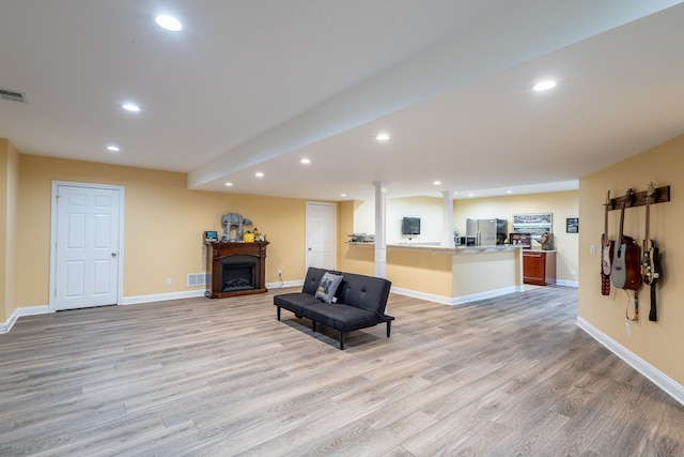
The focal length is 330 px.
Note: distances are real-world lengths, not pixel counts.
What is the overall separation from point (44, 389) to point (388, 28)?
3.90 m

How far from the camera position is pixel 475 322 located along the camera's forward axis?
5012 mm

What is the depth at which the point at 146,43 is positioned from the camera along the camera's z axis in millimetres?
2078

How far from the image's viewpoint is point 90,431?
7.43 ft

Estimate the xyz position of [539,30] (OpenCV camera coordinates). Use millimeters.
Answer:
(947, -950, 1593)

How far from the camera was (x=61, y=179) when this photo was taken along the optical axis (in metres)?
5.43

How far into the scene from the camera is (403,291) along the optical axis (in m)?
7.12

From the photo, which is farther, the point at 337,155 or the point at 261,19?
the point at 337,155

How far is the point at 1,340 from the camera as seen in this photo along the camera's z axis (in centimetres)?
402

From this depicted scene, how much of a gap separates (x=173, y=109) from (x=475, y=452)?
371 centimetres

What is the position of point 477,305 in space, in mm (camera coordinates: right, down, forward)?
(2513, 1431, 6164)

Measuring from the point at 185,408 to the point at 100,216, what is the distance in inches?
183

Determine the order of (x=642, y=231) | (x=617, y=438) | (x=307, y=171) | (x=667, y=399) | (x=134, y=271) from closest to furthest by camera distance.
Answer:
1. (x=617, y=438)
2. (x=667, y=399)
3. (x=642, y=231)
4. (x=307, y=171)
5. (x=134, y=271)

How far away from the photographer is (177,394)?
279 cm

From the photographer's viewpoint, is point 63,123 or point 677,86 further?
point 63,123

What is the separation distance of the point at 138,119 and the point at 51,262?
3.58 meters

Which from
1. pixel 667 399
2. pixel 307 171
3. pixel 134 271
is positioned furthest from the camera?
pixel 134 271

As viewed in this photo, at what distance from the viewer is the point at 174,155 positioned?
5.11 meters

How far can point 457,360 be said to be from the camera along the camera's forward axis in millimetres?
3568

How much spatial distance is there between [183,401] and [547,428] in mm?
2752

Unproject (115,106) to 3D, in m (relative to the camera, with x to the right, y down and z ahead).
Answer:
(-2.13, -1.15, 3.13)

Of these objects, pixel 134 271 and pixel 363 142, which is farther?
pixel 134 271

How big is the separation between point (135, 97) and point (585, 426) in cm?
444
